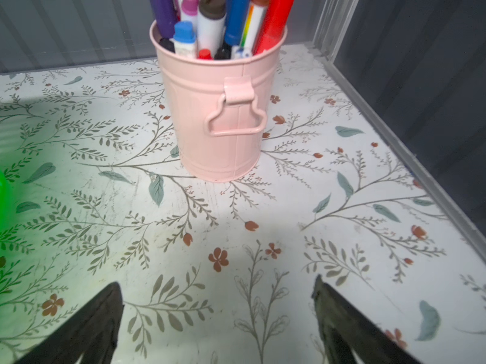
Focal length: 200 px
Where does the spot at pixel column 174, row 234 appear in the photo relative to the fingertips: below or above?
Above.

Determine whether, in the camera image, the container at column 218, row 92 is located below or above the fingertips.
Above.

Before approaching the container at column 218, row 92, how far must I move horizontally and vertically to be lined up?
Left by 0.3 cm / up by 7.4 cm.

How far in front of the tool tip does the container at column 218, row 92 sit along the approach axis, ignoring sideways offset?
8.9 cm.

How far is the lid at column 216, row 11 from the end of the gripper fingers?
14.4 cm.

